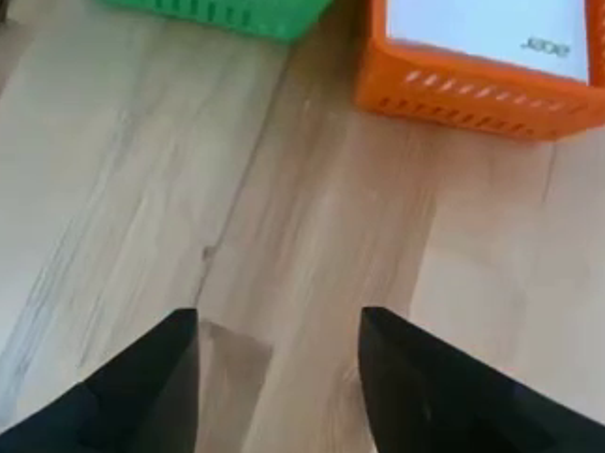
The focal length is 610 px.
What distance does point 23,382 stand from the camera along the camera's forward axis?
197mm

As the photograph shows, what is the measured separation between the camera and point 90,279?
21.4cm

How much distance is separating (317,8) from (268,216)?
0.264ft

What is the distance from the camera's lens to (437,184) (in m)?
0.264

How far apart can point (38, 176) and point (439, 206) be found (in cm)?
16.2

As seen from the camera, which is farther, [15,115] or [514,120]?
[514,120]

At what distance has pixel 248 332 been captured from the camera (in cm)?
22.4

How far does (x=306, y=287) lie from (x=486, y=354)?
7.6 centimetres

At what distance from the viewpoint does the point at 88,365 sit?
205mm

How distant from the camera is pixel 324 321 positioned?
233 millimetres

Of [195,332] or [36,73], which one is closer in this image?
[195,332]

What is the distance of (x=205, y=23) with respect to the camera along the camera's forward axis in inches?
10.15

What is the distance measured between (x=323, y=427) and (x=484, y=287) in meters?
0.088

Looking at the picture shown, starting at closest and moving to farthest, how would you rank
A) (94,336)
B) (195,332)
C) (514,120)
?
1. (195,332)
2. (94,336)
3. (514,120)

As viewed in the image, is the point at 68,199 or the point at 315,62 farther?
the point at 315,62

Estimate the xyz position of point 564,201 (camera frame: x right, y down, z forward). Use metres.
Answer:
(0.113, -0.011, 0.278)

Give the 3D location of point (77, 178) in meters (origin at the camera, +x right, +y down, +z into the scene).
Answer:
(-0.086, -0.018, 0.224)

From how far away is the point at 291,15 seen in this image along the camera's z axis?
0.775ft

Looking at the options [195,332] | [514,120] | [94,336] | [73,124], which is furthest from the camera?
[514,120]

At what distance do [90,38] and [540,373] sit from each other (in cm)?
22.6

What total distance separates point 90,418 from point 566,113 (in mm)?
224

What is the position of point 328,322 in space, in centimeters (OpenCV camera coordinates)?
(0.9, 3.7, 23.3)

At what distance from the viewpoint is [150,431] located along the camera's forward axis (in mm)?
65
